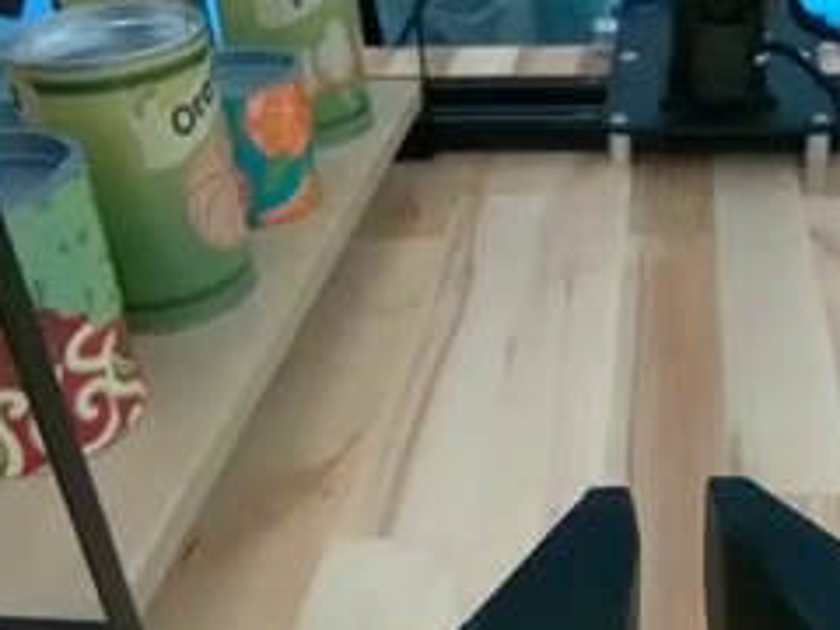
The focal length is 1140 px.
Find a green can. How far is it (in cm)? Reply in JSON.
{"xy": [113, 61], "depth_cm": 35.3}
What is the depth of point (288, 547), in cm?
37.2
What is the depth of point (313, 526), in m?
0.380
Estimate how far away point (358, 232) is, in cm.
56.4
